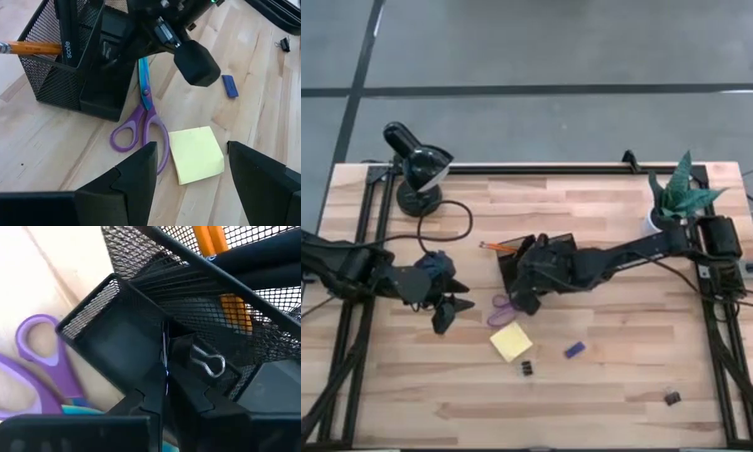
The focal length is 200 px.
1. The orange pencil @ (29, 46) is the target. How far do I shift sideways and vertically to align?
Go 14.6 cm to the left and 5.2 cm up.
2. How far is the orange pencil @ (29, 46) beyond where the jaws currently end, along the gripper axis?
The orange pencil @ (29, 46) is 10.0 cm ahead.
